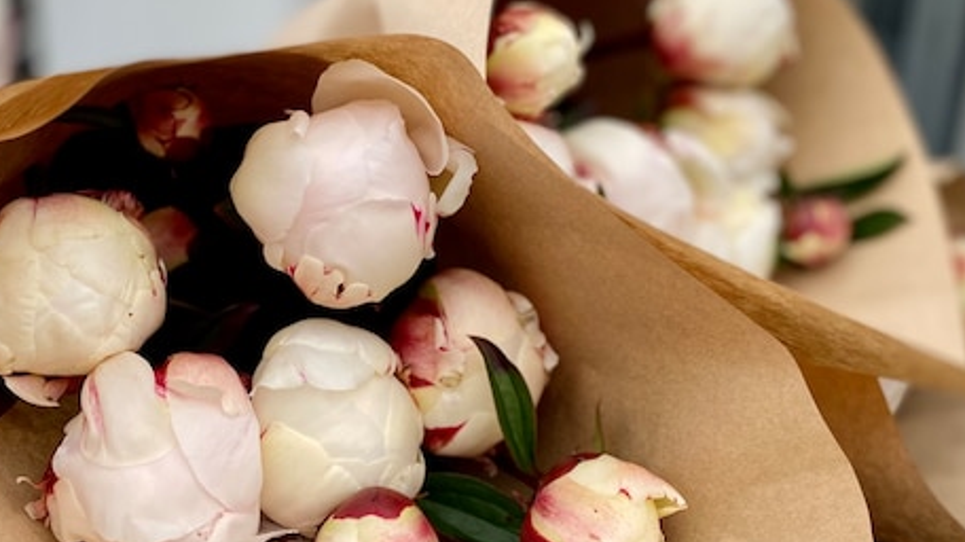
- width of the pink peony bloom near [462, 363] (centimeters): 4.7
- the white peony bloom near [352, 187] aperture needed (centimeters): 5.4
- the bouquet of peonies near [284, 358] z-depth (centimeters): 49.2
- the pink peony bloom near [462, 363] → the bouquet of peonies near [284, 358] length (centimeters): 4.8
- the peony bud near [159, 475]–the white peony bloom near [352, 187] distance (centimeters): 8.1
